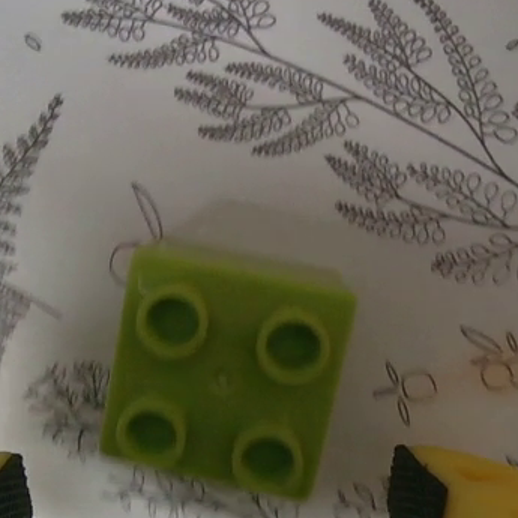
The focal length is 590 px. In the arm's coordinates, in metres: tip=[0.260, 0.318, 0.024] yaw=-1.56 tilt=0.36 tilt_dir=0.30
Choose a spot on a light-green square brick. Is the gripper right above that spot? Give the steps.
Light-green square brick: pixel (227, 371)
Going straight down, the gripper lands at: (210, 476)
Error right in the picture ≈ 0.003 m
Error up in the picture ≈ 0.021 m
Picture right, in the arm's axes = (cos(yaw), sin(yaw)) = (cos(-1.56), sin(-1.56)) = (0.011, -1.000)
Picture up, in the arm's axes = (-sin(yaw), cos(yaw)) = (1.000, 0.011)
Move = error right × picture right + error up × picture up = 0.003 × (0.011, -1.000) + 0.021 × (1.000, 0.011) = (0.021, -0.003) m
New position = tip + move = (0.260, 0.318) + (0.021, -0.003) = (0.281, 0.315) m
Length of the move = √(0.021² + (-0.003)²) = 0.021 m
Lined up (within 0.02 m)? 0.021 ≥ 0.02, so no
